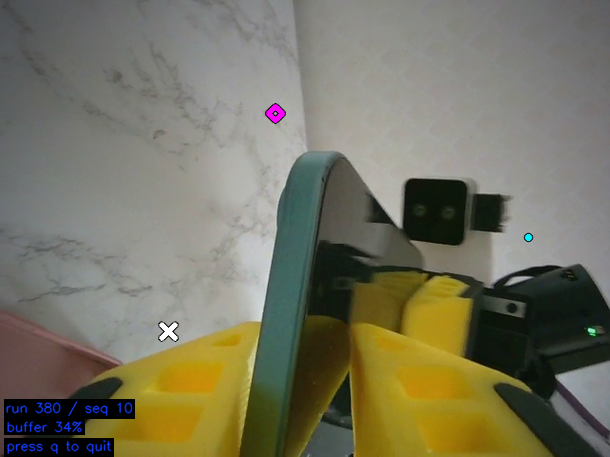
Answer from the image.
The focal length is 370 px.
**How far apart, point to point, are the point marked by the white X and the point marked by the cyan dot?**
59.5 centimetres

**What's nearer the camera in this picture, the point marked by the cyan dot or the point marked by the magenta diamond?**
The point marked by the magenta diamond

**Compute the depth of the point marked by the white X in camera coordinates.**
25.6 centimetres

